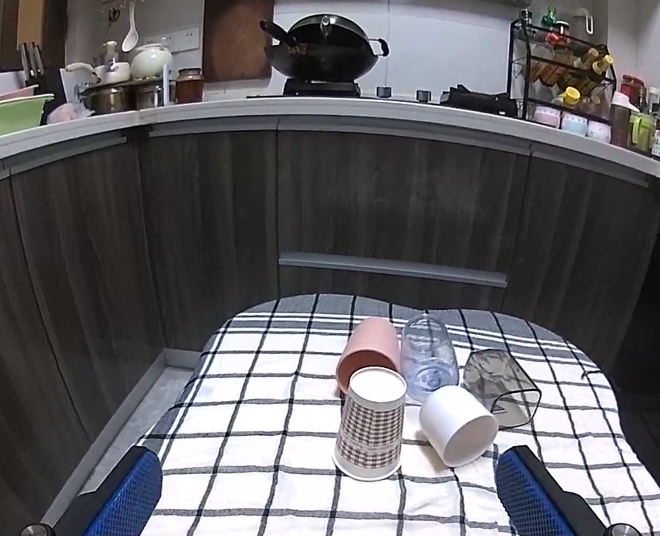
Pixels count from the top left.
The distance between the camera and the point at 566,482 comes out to 13.1 in.
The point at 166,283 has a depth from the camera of 44.4 in.
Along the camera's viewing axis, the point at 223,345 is 21.9 in out.
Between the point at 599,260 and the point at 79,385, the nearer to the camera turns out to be the point at 79,385.
